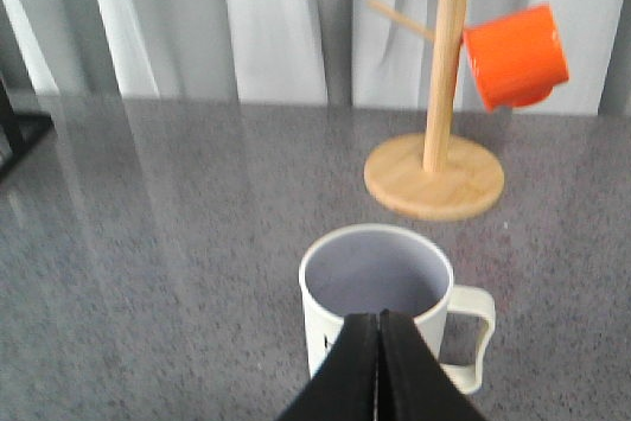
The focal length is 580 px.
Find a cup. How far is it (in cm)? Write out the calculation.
Position in the image: (517, 62)
Opposite edges: (472, 74), (560, 46)
Size in the image = sqrt((560 - 472)^2 + (74 - 46)^2) = 92 px
Real size: about 6.9 cm
Distance from the camera = focal length * real size / size in the image = 580 * 6.9 / 92 = 43.5 cm
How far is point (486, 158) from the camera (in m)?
0.57
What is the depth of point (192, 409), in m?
0.36
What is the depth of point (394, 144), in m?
0.59
